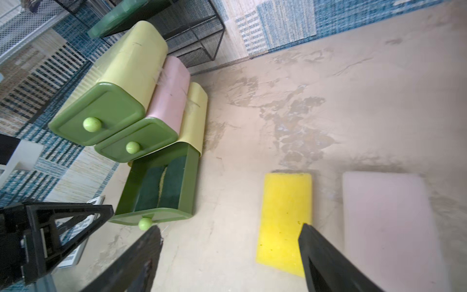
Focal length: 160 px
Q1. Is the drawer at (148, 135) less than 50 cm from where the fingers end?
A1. yes

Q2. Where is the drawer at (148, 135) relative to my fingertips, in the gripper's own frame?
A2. left: 16.2 cm, down: 3.9 cm and forward: 22.8 cm

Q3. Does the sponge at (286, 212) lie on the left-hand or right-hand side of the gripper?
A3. right

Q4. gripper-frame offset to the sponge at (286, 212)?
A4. right: 7.5 cm, down: 8.9 cm and forward: 10.0 cm

